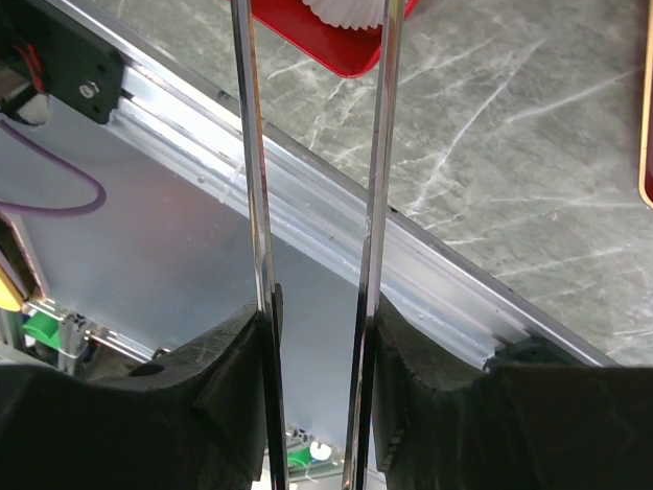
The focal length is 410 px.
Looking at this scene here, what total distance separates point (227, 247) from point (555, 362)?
33.4cm

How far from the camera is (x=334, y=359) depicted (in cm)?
51.4

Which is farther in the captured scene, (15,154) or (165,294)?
(165,294)

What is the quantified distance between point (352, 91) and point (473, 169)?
0.317ft

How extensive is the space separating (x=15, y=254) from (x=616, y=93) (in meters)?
0.627

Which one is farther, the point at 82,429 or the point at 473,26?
the point at 473,26

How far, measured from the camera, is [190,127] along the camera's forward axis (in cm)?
32.1

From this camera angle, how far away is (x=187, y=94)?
11.87 inches

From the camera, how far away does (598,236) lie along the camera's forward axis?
0.926 feet

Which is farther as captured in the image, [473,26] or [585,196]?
[585,196]

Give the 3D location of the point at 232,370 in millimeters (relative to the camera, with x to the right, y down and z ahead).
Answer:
(-19, 25, 84)

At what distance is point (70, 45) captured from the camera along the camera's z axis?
290 millimetres

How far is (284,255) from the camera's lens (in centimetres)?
39.5

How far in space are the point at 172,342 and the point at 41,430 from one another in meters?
0.629

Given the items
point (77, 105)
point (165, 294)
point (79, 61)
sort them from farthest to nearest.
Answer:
point (165, 294)
point (77, 105)
point (79, 61)

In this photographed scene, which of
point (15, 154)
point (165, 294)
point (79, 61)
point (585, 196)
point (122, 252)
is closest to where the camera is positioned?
point (585, 196)

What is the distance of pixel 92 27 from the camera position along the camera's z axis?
0.933 ft

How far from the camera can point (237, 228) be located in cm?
38.5

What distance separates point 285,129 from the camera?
297mm

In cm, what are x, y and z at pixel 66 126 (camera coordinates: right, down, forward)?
(-22.6, -10.3, 35.8)

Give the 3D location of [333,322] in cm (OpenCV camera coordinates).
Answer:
(0.8, 8.5, 45.4)

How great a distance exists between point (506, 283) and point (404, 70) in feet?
0.646

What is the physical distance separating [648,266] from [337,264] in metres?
0.241
